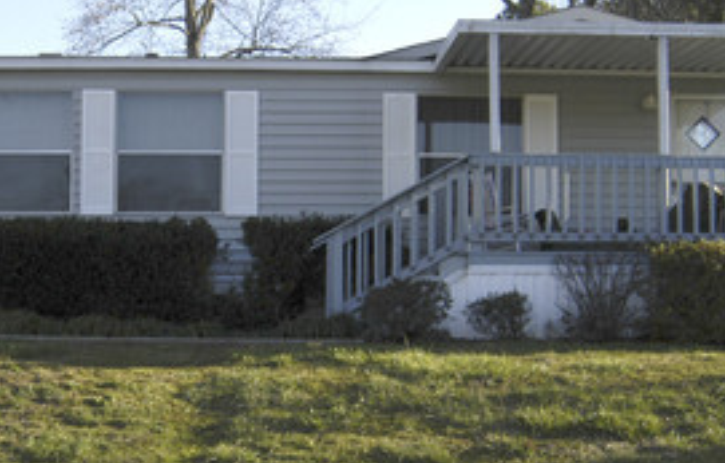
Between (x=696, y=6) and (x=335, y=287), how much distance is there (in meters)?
14.1

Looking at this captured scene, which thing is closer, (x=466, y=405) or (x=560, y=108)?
(x=466, y=405)

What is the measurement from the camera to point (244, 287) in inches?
566

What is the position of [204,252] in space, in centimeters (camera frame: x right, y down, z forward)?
(-171, 23, 1380)

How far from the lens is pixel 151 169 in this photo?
15.4 m

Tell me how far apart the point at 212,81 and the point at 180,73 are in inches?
15.6

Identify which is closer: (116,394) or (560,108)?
(116,394)

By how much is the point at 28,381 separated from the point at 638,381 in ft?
14.6

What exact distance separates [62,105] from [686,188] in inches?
288

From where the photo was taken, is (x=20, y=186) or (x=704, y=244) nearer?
(x=704, y=244)

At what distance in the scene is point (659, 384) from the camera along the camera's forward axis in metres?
9.31

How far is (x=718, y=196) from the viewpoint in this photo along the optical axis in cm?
1434

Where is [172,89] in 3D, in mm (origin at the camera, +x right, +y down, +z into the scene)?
(-2288, -1706, 15357)

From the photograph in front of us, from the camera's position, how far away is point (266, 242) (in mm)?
14304

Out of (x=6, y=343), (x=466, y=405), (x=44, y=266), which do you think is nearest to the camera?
(x=466, y=405)

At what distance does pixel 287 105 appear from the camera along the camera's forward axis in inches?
605

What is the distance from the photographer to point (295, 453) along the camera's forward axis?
26.0 feet

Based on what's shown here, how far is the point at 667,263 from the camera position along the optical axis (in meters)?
11.7

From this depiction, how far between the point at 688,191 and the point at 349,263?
375 cm

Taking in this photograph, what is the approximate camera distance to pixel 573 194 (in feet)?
49.1

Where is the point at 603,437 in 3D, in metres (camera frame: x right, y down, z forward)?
(1.54, 1.32, 8.28)

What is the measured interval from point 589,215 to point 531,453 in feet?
25.1

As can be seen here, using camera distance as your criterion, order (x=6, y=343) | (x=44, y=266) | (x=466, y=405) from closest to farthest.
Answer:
(x=466, y=405)
(x=6, y=343)
(x=44, y=266)
